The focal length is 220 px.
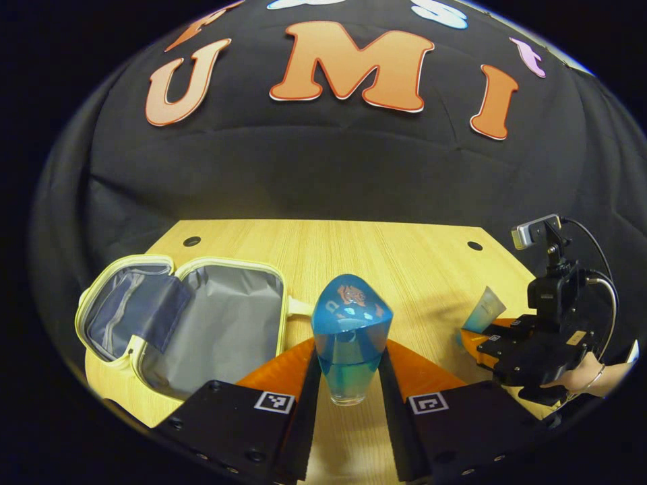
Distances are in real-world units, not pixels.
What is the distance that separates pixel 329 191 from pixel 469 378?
588 millimetres

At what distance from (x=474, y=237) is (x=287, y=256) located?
60.6cm

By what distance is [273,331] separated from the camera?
31.4cm

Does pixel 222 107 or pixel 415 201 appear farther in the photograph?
pixel 415 201

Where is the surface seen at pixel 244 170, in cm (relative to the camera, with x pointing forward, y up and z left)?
(53.9, 22.3, 22.3)

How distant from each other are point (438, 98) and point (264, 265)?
0.583 metres

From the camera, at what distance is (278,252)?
20.75 inches

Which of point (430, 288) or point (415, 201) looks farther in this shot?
point (415, 201)

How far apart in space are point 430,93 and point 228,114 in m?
0.496

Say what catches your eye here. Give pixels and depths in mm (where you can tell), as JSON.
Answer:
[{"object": "tube", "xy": [484, 311]}, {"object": "pale yellow suitcase", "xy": [191, 316], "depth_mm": 316}]

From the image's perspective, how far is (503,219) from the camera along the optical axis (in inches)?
24.31

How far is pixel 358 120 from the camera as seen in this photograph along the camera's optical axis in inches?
17.16

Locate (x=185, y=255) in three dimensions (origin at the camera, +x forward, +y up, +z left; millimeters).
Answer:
(497, -37, 374)

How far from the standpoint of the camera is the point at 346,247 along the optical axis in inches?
21.28

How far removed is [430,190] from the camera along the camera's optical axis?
0.563m

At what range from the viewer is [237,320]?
1.080 ft

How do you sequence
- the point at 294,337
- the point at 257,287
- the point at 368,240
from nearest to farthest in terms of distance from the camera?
the point at 294,337 < the point at 257,287 < the point at 368,240

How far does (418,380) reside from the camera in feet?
0.249
